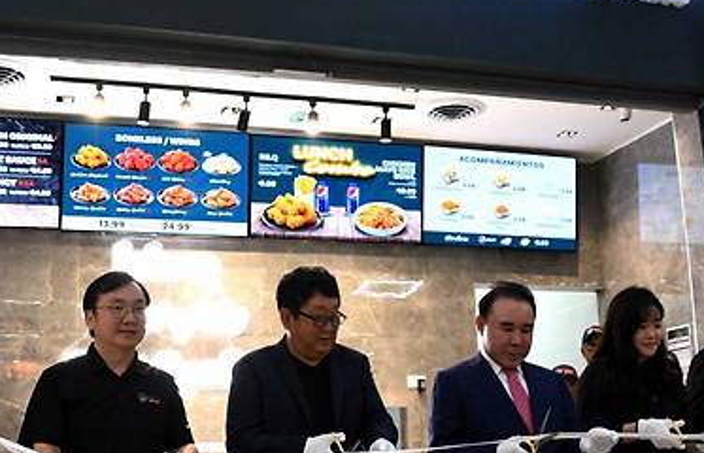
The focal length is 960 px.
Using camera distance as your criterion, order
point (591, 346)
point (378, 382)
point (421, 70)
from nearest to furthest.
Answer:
1. point (421, 70)
2. point (591, 346)
3. point (378, 382)

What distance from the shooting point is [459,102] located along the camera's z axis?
660cm

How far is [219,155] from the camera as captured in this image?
22.5 feet

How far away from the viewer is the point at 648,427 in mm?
3538

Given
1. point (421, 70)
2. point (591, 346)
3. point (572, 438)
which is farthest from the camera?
point (591, 346)

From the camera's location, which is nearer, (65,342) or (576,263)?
(65,342)

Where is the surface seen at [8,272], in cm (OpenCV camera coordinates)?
(-245, 33, 662)

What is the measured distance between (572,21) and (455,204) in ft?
7.10

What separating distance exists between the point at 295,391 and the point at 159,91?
11.3 ft

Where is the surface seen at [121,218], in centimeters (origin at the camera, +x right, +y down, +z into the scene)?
(-161, -6, 658)

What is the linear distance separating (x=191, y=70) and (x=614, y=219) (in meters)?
4.09

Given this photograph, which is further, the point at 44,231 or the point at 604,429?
the point at 44,231

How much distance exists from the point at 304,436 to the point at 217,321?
13.4ft

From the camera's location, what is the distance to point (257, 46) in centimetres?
487

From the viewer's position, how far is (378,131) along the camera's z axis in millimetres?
7163

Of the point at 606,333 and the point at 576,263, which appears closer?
the point at 606,333

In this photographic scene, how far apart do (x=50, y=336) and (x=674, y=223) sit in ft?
14.3

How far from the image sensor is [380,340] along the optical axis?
294 inches

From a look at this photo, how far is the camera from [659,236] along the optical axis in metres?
6.91

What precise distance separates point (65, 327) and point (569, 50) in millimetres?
3888

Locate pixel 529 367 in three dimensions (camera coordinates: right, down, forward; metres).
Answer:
(0.64, 0.52, 3.59)

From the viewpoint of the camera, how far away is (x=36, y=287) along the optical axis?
263 inches

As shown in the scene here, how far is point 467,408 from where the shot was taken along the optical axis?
3406 millimetres
